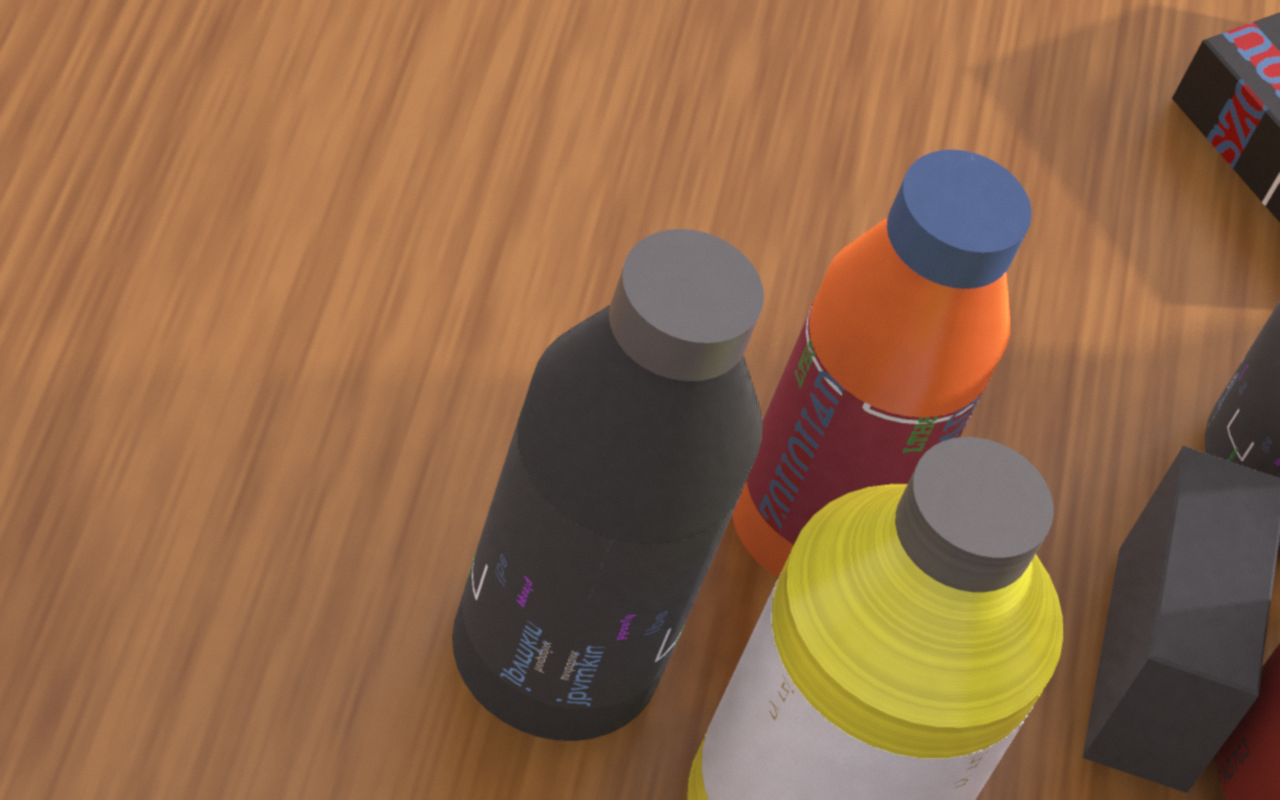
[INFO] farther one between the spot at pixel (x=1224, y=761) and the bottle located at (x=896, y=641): The spot at pixel (x=1224, y=761).
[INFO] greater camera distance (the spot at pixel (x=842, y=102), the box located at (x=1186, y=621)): The spot at pixel (x=842, y=102).
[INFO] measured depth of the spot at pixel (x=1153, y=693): 716 millimetres.
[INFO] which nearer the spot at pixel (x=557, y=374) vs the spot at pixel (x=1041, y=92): The spot at pixel (x=557, y=374).
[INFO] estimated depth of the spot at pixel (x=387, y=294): 782 millimetres.
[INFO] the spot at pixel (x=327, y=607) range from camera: 721 millimetres.
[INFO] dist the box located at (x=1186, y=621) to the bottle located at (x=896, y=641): 120 millimetres.
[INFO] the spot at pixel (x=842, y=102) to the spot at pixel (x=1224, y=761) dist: 230 millimetres.
